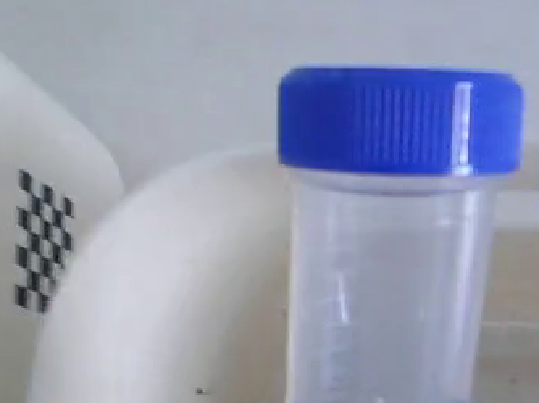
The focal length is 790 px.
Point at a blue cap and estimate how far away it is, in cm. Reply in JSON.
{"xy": [347, 120], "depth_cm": 9.6}
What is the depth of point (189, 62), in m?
0.35
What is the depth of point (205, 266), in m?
0.23
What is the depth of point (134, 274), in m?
0.21
